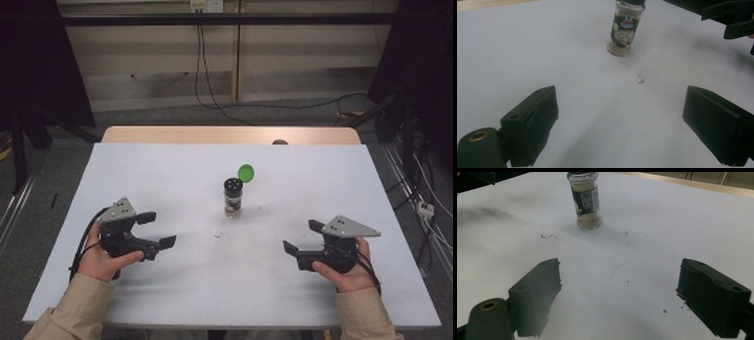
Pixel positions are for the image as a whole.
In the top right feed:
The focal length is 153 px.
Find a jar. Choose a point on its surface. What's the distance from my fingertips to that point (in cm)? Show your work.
Where the fingertips would meet: pixel (618, 94), depth ≈ 11.4 cm
Jar: pixel (625, 29), depth ≈ 22.1 cm
Ahead = object depth − fingertip depth = 22.1 − 11.4 = 10.7 cm
Right of the fingertips ≈ 1.9 cm
Down from the fingertips ≈ -8.7 cm
Distance = √(ahead² + right² + down²) = √(10.7² + 1.9² + (-8.7)²) = 13.9 cm
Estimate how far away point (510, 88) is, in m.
0.173
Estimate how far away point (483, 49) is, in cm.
20.9
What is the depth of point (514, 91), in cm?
17.1
